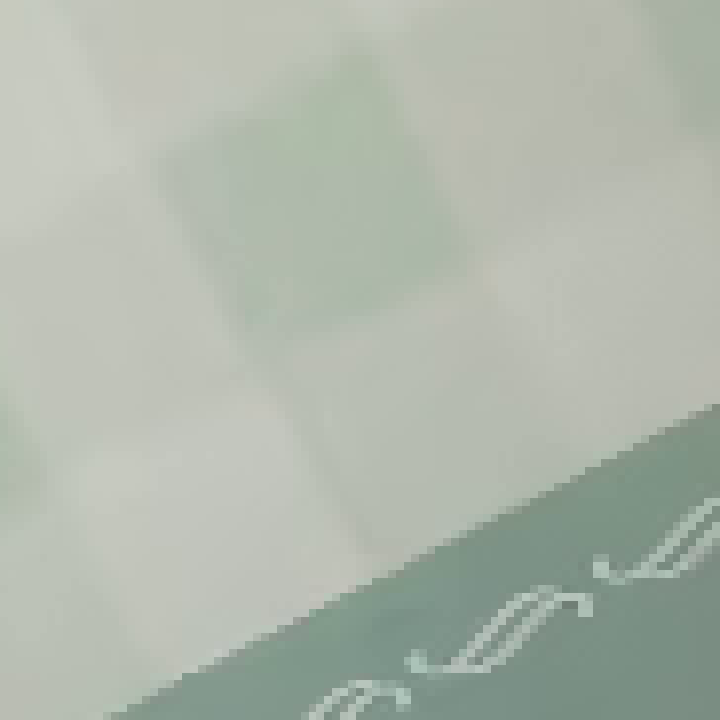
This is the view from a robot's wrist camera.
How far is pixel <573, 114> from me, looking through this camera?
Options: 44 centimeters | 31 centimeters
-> 31 centimeters
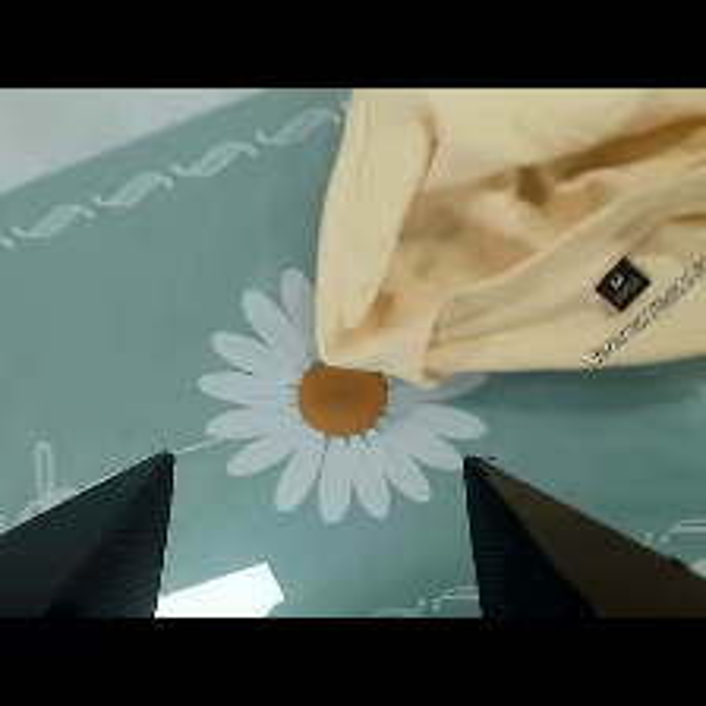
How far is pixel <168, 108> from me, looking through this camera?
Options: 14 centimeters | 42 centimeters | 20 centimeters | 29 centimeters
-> 29 centimeters
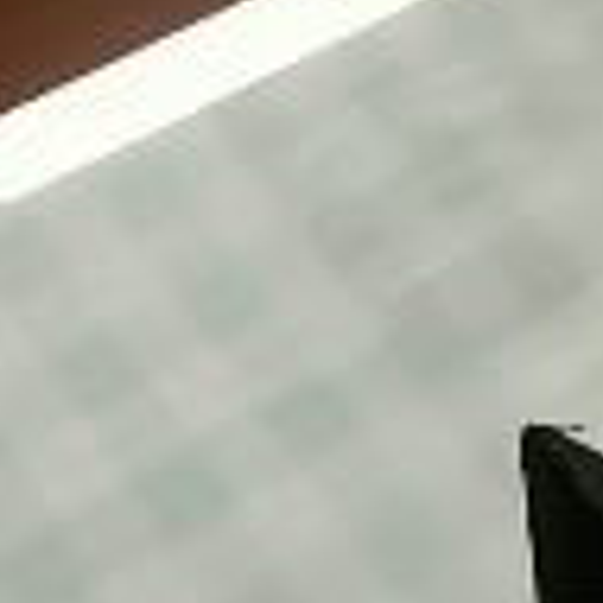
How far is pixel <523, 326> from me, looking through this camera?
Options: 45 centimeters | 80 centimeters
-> 80 centimeters
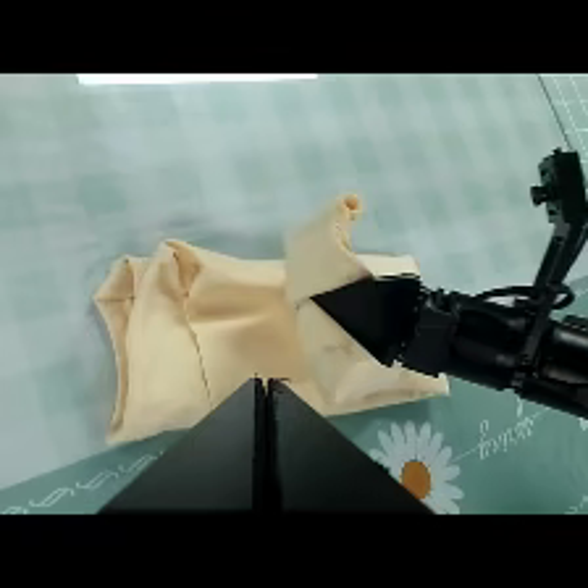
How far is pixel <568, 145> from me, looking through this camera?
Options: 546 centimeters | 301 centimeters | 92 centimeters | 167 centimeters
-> 92 centimeters
